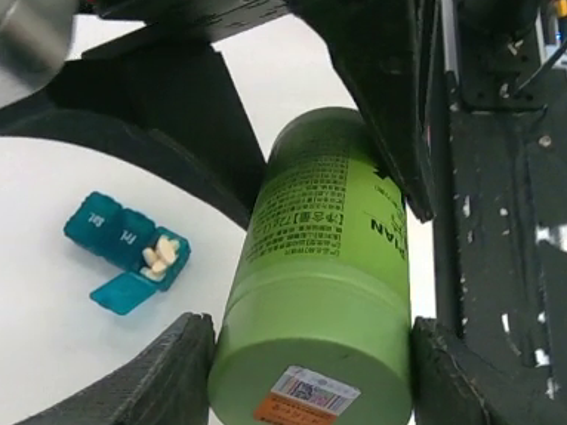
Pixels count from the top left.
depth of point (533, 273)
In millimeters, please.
Roughly 414mm.
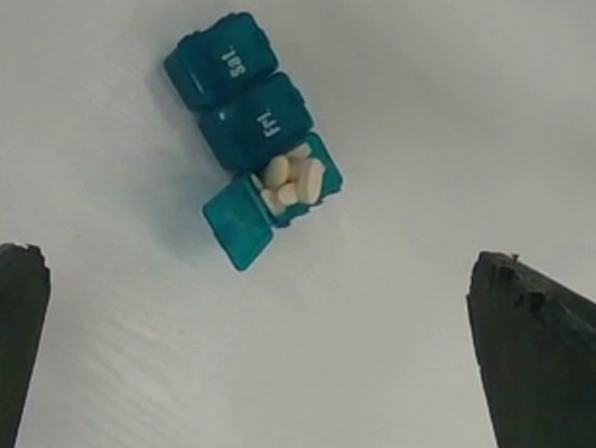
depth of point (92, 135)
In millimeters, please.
Roughly 304mm.
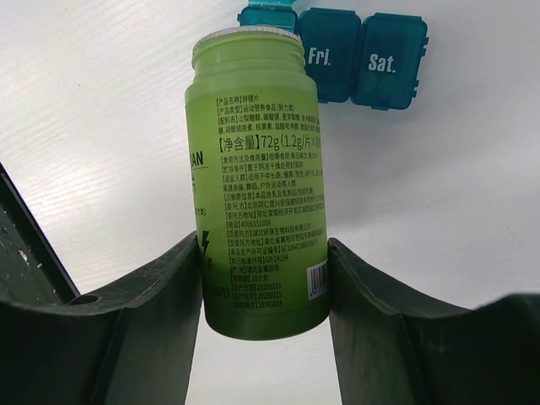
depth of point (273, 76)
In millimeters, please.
Roughly 103mm.
